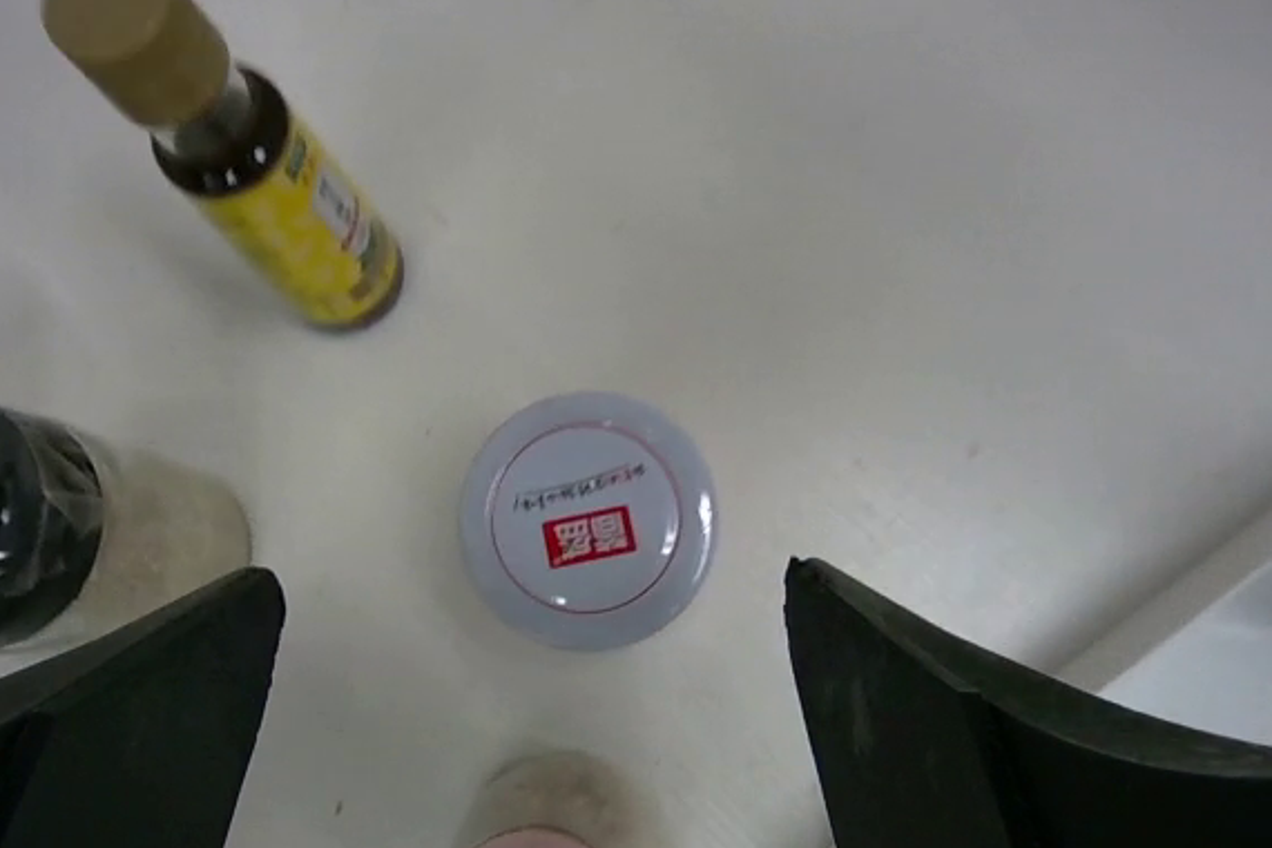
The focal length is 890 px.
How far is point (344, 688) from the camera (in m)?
0.298
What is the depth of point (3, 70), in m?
0.352
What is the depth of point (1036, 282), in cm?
30.1
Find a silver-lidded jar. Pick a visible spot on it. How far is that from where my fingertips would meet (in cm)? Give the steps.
Where the fingertips would meet: at (531, 582), depth ≈ 14.9 cm
Silver-lidded jar: at (585, 516), depth ≈ 20.6 cm
Forward = object depth - fingertip depth = 20.6 - 14.9 = 5.7 cm
Right of the fingertips ≈ 1.1 cm
Down from the fingertips ≈ -0.8 cm
Straight-line distance = sqrt(forward^2 + right^2 + down^2) = sqrt(5.7^2 + 1.1^2 + (-0.8)^2) = 5.9 cm
